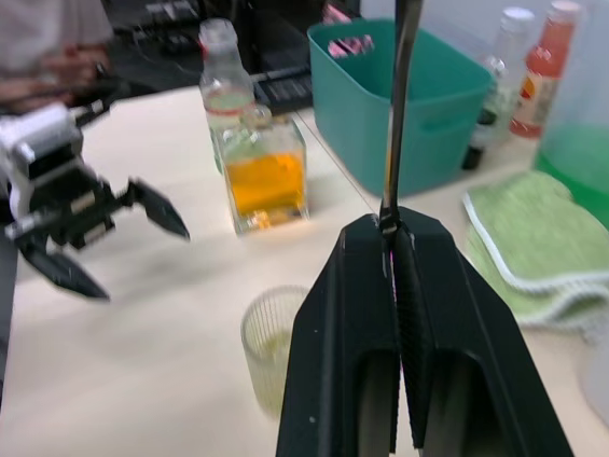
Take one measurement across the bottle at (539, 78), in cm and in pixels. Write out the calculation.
Actual size ≈ 19.9 cm
Edge pixels: (520, 136), (565, 1)
Size in pixels = √((565 - 520)² + (136 - 1)²) = 142 px
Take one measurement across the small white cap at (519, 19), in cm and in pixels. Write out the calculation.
Actual size ≈ 3.9 cm
Edge pixels: (501, 19), (533, 19)
Size in pixels = 533 - 501 = 32 px
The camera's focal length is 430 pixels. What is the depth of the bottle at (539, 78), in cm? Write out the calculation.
Depth = focal length · actual size / size in pixels = 430 · 19.9 / 142 = 60.3 cm
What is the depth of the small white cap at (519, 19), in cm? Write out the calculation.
Depth = focal length · actual size / size in pixels = 430 · 3.9 / 32 = 52.4 cm
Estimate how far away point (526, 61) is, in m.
0.585
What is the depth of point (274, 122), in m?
0.444
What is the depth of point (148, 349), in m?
0.384
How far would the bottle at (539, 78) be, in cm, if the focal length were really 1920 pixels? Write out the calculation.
Depth = focal length · actual size / size in pixels = 1920 · 19.9 / 142 = 269.1 cm
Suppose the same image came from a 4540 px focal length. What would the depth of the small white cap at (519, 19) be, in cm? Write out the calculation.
Depth = focal length · actual size / size in pixels = 4540 · 3.9 / 32 = 553.3 cm
